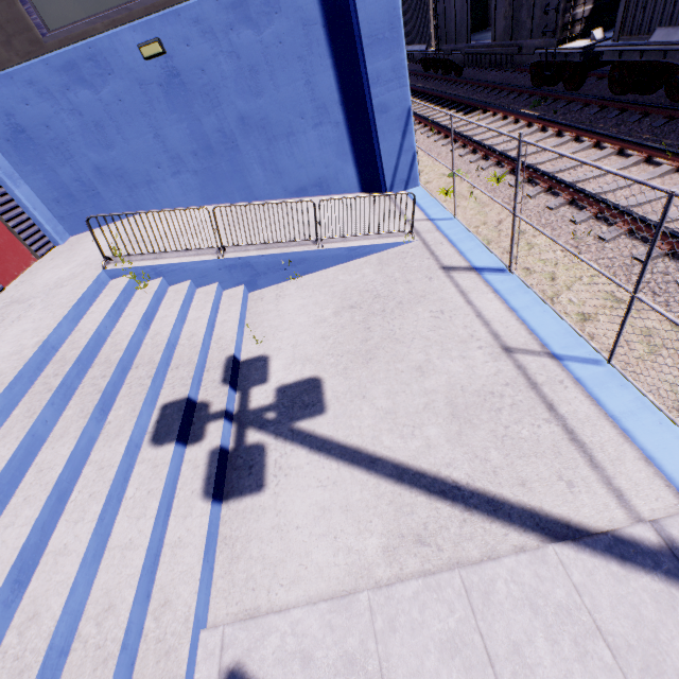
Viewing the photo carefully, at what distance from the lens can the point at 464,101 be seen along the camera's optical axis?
14.5 metres

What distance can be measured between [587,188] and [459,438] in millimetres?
6567

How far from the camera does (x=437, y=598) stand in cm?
285

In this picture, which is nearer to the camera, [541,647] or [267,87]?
[541,647]

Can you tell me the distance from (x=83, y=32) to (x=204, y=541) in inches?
401

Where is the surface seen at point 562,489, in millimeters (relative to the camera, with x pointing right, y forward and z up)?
(2160, 3283, -1452)

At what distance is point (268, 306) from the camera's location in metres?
7.12

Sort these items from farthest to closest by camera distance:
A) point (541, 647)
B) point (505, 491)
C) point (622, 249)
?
point (622, 249) → point (505, 491) → point (541, 647)

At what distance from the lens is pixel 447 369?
470cm

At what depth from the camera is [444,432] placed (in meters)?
4.04

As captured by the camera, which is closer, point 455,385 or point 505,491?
point 505,491

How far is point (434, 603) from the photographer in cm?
284

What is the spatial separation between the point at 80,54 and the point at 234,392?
8353 millimetres

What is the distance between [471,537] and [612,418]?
2.02 metres

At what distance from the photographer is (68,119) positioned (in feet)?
26.5

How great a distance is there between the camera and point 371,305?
6219mm

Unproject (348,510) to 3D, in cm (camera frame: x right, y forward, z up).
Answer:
(10, 366, -185)

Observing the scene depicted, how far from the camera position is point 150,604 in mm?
3277

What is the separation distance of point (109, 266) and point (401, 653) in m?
7.90

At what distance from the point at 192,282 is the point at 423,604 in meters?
6.90

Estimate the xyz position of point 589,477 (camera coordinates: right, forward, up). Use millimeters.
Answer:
(2426, 3297, -1345)

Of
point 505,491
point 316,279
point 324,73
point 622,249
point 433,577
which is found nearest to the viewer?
point 433,577

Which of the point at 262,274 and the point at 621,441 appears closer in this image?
the point at 621,441
